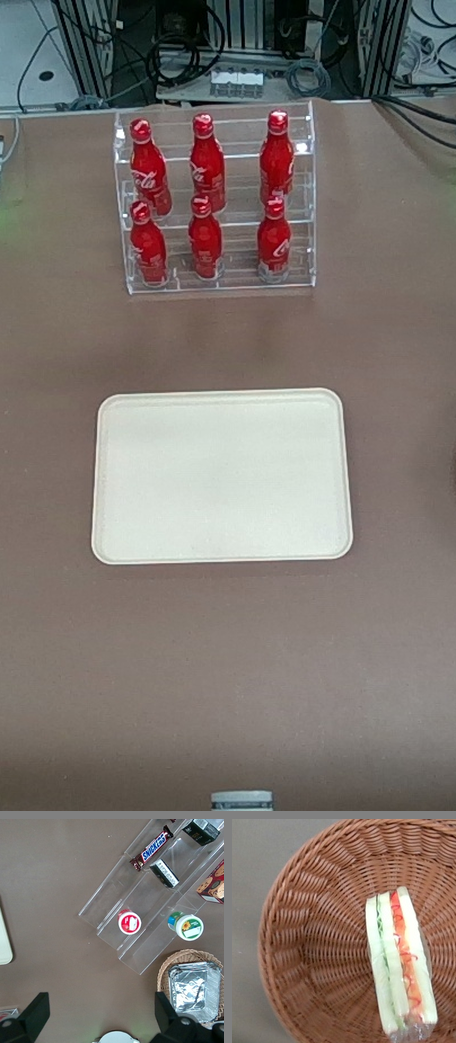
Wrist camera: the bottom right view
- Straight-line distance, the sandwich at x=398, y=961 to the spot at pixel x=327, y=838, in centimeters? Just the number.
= 13.8
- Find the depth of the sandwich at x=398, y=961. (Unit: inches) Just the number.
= 11.1
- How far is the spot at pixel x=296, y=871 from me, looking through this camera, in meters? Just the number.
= 0.329
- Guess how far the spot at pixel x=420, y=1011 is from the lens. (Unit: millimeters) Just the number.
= 257
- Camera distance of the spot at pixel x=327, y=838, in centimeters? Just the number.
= 31.9
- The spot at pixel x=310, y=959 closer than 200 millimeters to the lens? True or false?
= False
